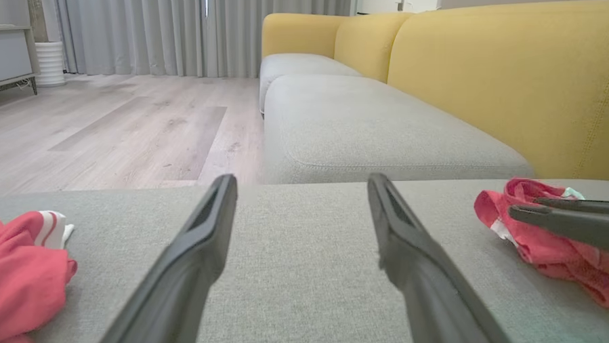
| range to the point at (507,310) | 0.256 metres |
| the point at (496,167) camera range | 0.699 metres |
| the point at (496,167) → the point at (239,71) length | 3.248 metres |
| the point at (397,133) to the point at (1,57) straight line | 2.590 metres |
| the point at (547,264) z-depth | 0.288 metres |
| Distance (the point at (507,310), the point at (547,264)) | 0.069 metres |
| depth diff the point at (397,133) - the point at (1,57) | -1.265 metres |
